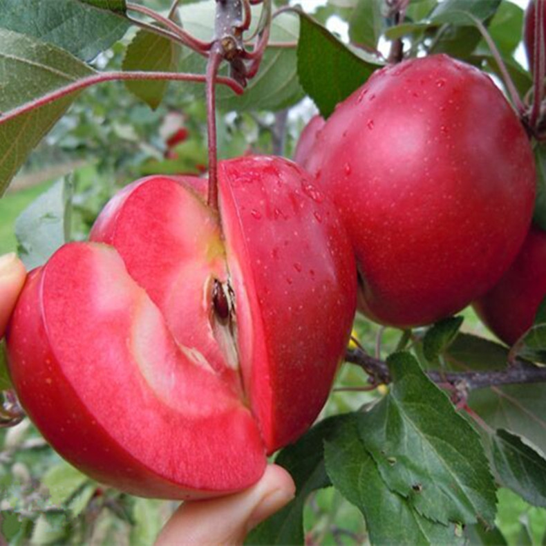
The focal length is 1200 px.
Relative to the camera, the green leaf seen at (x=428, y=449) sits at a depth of 12.9 in.
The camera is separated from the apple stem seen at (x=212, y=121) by 12.3 in.
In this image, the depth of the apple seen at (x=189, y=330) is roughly 12.5 in.
